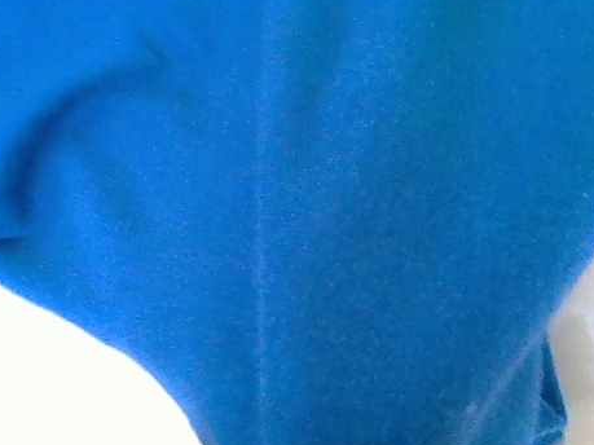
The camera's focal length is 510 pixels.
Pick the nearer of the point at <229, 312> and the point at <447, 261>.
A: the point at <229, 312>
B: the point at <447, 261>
B: the point at <447, 261>
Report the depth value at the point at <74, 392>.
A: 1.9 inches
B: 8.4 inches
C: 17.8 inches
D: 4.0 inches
B: 8.4 inches
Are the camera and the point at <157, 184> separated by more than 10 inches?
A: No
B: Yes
A: No
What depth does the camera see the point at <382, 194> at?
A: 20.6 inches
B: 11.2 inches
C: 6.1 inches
C: 6.1 inches
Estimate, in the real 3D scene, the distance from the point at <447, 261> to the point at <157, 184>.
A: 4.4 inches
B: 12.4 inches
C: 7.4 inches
A: 4.4 inches
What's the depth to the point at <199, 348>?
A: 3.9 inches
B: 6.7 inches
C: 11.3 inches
B: 6.7 inches
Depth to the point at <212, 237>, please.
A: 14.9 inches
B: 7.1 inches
B: 7.1 inches
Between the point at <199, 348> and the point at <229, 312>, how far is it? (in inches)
0.6 inches
